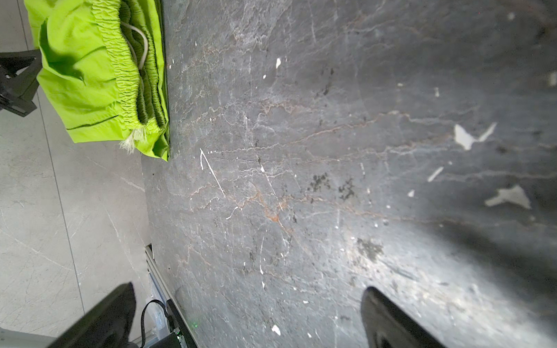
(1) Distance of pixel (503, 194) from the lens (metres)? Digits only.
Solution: 0.097
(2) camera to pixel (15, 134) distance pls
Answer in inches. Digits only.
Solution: 16.5
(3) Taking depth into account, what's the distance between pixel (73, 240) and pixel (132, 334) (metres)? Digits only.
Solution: 0.294
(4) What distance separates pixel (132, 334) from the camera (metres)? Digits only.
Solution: 0.617
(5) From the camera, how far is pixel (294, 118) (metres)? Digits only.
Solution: 0.160
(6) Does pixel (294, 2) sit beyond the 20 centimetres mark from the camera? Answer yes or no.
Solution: no
